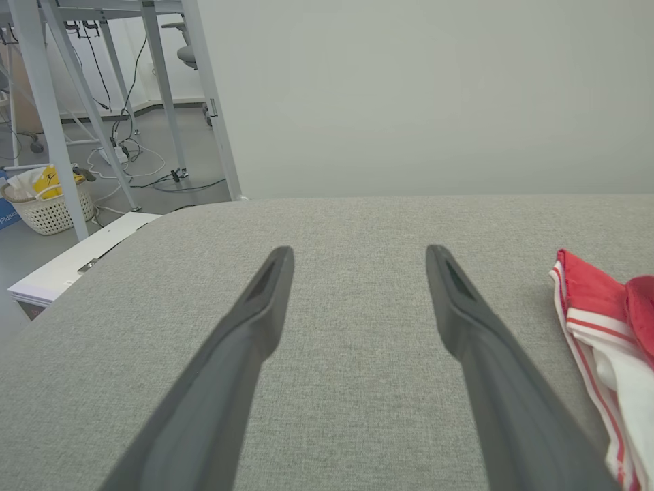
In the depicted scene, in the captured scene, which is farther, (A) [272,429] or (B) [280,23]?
(B) [280,23]

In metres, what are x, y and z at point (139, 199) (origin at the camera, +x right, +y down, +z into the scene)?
(-0.814, -0.203, 1.474)

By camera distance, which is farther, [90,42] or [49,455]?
[90,42]

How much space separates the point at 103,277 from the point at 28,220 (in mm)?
1236

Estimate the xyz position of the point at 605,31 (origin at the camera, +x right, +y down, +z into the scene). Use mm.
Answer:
(441, -339, 470)

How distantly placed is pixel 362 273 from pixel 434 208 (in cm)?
16.2

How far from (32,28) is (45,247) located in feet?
2.485

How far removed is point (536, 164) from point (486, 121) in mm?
137

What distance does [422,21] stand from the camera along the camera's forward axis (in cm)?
51.2

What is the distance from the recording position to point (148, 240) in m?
0.432

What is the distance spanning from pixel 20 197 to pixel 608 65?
71.59 inches

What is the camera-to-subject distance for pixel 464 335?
0.253ft

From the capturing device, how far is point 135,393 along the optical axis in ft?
0.783

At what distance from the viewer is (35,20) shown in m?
0.782

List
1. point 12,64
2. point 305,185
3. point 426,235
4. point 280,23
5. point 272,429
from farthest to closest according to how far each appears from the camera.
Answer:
1. point 12,64
2. point 305,185
3. point 280,23
4. point 426,235
5. point 272,429

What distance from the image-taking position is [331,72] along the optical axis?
0.585 metres

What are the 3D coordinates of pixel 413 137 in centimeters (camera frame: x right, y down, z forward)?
(16.7, -21.0, 62.5)

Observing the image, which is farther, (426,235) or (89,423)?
(426,235)

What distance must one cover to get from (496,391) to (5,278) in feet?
4.940

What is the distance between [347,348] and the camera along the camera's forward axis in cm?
24.5

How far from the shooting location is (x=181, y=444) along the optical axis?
0.056 metres

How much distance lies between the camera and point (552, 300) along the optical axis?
256 millimetres

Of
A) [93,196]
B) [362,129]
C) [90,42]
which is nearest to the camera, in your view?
[362,129]
